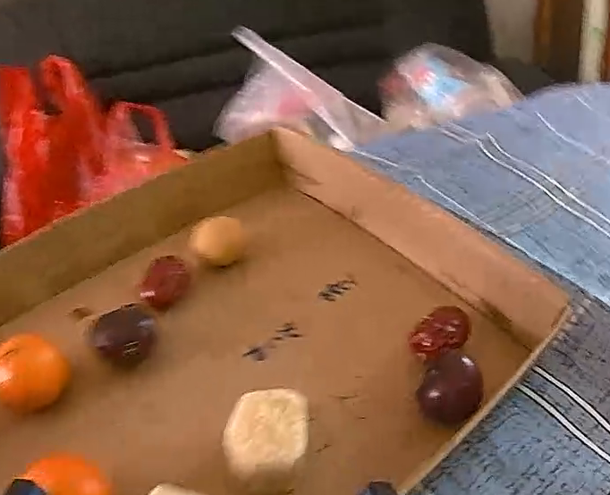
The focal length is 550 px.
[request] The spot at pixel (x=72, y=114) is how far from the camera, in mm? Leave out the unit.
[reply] 888
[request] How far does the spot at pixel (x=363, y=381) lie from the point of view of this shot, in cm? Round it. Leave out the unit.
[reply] 23
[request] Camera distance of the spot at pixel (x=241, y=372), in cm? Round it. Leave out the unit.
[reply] 23
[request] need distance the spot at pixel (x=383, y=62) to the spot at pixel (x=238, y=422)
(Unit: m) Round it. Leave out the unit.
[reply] 1.03
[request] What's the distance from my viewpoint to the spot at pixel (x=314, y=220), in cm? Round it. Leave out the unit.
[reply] 32
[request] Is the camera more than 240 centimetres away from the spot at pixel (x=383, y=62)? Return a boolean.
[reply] false
